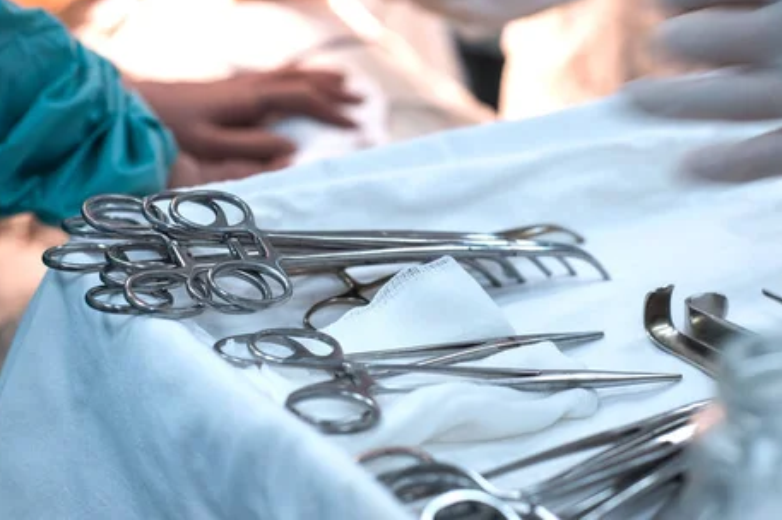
The curved forceps at 367,373 — real length?
Answer: 17.4cm
How far from the camera would you say the curved forceps at 367,373 is?
Answer: 63.0cm
